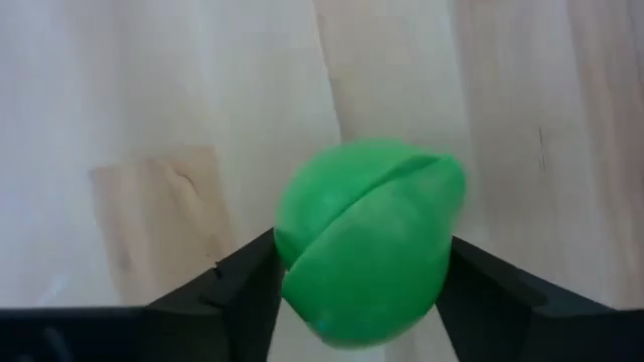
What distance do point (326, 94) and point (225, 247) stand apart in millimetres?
78

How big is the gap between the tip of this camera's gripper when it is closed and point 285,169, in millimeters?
47

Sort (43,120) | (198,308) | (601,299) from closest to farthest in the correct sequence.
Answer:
(198,308) → (43,120) → (601,299)

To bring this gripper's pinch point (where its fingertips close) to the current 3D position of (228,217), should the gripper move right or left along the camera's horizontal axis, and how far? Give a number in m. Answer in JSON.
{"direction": "left", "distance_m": 0.050}

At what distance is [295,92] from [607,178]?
15.2 centimetres

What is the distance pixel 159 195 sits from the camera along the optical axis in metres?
0.132

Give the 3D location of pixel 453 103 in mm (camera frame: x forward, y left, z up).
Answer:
(148, -58, 37)

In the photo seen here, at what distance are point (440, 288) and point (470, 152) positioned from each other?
84mm

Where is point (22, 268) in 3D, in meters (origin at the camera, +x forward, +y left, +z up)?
(0.126, 0.118, -0.033)

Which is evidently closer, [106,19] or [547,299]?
[547,299]

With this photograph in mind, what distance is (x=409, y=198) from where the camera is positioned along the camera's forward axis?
0.259 feet

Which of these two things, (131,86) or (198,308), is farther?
(131,86)

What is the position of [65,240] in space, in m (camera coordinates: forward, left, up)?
(0.128, 0.103, -0.022)

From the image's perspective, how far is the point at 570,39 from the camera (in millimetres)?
154

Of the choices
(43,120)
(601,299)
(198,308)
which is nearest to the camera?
(198,308)

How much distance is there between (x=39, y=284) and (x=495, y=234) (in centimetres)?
19.2

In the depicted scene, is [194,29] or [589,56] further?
[589,56]

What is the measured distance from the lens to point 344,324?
7.6cm

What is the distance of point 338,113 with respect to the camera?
0.142m

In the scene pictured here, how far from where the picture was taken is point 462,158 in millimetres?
148

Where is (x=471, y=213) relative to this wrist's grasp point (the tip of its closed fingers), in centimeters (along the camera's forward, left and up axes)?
(3.8, -5.6, 0.6)

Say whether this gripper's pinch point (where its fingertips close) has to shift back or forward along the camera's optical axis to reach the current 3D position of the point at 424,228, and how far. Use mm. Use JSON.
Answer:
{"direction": "back", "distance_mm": 31}

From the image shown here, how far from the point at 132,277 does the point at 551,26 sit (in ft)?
0.718

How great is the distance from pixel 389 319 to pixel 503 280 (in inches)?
1.03

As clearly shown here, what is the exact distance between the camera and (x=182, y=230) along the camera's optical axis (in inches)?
5.25

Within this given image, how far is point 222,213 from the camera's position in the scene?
135mm

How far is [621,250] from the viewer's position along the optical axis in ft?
0.502
